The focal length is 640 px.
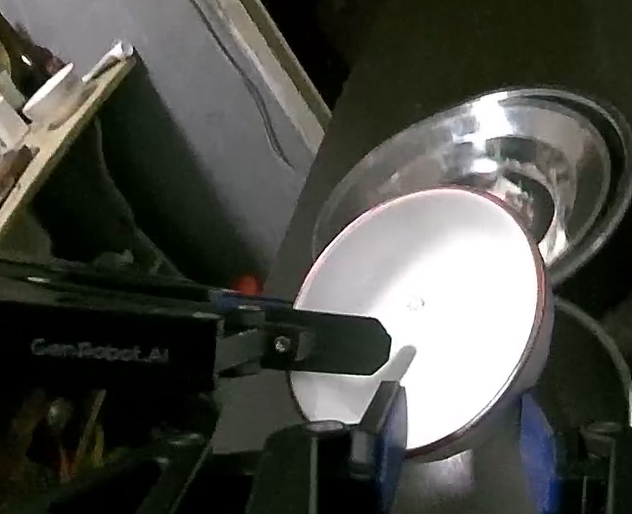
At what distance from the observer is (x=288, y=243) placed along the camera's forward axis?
1.421 feet

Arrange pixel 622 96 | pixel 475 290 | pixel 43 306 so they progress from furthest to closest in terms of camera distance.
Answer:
1. pixel 622 96
2. pixel 475 290
3. pixel 43 306

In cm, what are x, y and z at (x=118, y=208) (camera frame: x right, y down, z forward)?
(-41.7, -9.7, 129.9)

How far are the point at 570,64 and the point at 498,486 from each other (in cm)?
29.5

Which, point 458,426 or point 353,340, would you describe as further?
point 353,340

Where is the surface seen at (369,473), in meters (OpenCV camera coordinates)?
(0.008, 0.035, 0.100)

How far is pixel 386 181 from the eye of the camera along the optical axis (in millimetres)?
373

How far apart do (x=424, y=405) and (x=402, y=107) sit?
13.73 inches

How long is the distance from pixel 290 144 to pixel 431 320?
3.606 feet

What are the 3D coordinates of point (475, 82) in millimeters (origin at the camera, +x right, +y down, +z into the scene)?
(114, -128, 447)

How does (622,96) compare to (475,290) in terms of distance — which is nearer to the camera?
(475,290)

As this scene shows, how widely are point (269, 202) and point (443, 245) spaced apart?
1202 millimetres

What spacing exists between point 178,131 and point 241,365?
1184mm

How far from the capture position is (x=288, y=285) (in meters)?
0.402

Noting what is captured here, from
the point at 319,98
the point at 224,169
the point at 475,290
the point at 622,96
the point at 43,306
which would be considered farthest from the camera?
the point at 224,169

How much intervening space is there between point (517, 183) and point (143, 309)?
24.4cm

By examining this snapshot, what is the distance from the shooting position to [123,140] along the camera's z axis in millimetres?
1322

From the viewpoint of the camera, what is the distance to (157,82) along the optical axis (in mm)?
1204

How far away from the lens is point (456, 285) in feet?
0.606

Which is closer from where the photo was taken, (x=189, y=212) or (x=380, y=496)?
(x=380, y=496)

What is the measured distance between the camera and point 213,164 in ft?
4.362

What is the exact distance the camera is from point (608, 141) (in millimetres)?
287

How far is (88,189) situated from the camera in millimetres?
1250
